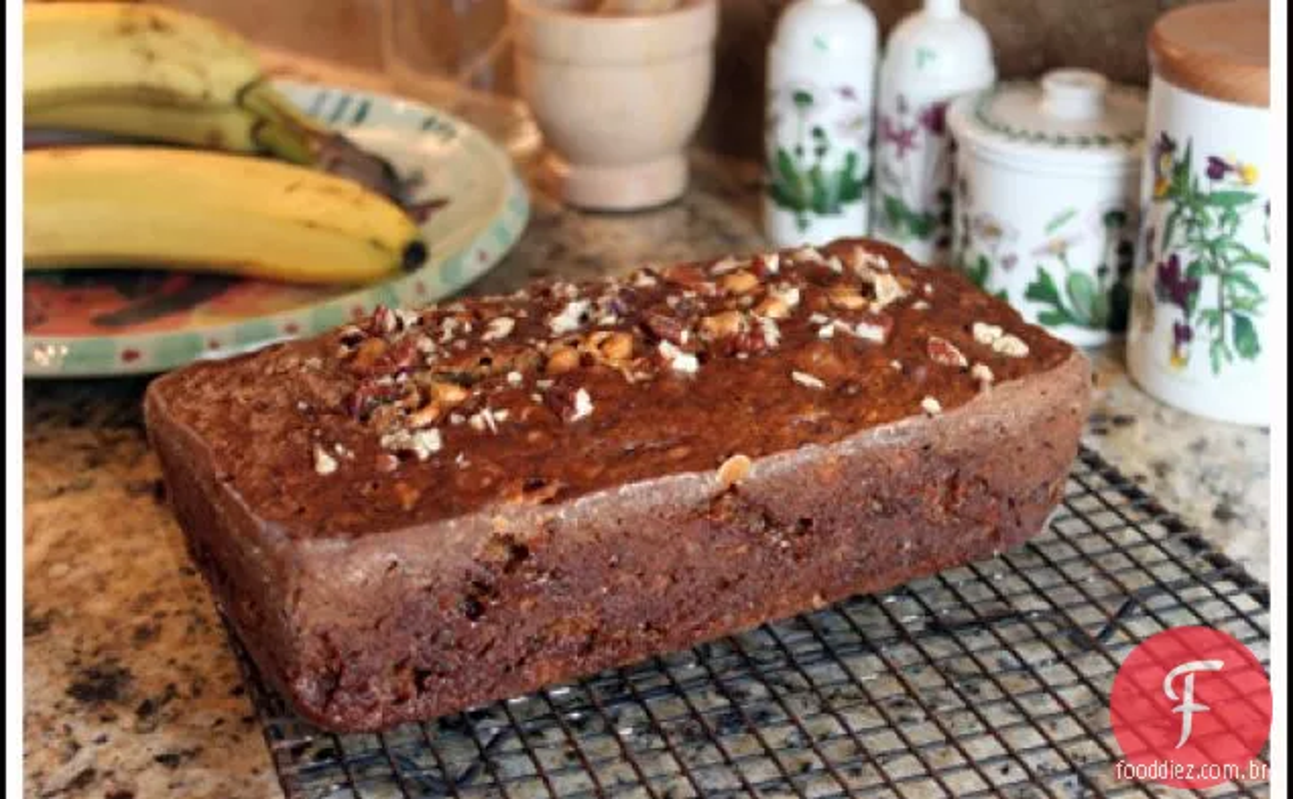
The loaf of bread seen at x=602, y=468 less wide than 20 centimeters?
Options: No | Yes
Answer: Yes
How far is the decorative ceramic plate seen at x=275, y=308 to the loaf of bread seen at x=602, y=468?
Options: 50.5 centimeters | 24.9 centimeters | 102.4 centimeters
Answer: 24.9 centimeters
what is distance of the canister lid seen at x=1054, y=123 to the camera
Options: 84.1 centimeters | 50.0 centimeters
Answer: 84.1 centimeters
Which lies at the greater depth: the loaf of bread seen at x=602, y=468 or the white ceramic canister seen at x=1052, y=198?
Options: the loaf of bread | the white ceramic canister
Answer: the white ceramic canister
